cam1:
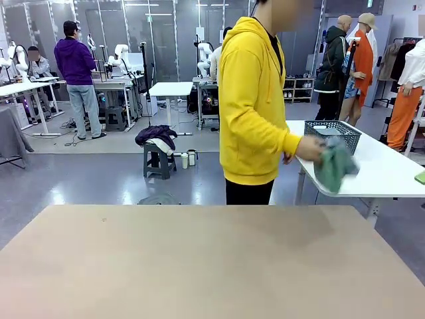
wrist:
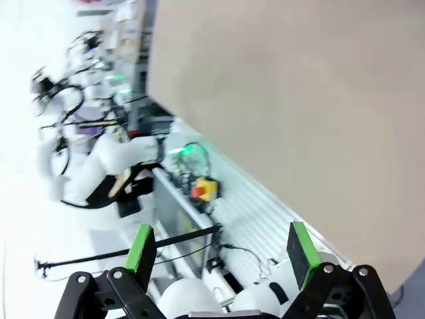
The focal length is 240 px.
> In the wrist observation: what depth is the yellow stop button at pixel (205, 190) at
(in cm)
Around 91 cm.
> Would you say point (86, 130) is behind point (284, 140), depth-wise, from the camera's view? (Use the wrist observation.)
Yes.
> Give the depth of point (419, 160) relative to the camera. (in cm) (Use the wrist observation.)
Around 25 cm.
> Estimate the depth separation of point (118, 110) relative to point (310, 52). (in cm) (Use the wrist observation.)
Around 177 cm.
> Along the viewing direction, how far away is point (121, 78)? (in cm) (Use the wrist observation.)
Around 220 cm.
